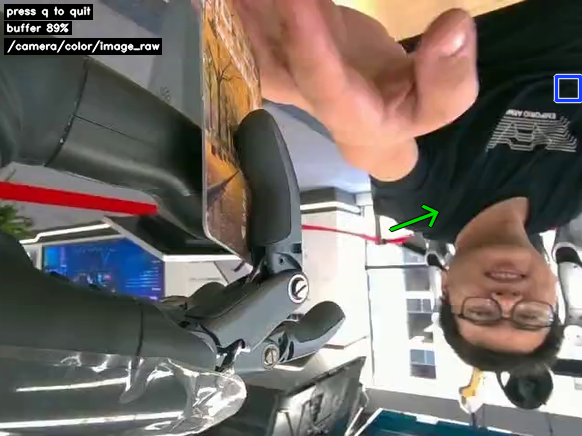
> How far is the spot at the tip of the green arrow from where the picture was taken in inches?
About 31.3 inches
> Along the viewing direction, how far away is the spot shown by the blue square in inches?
About 31.8 inches
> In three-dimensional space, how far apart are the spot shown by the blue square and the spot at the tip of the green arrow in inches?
About 13.7 inches
